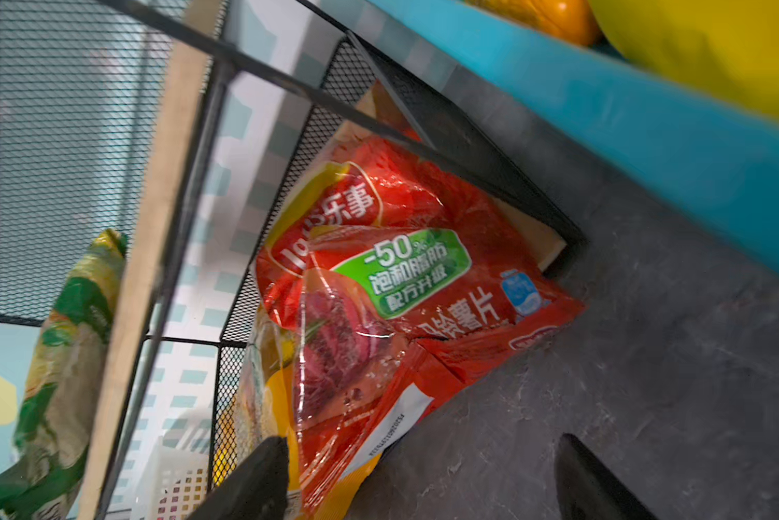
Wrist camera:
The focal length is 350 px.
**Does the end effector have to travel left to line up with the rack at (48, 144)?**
yes

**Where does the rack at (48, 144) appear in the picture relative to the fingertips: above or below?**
above

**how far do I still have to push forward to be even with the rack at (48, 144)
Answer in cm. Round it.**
22

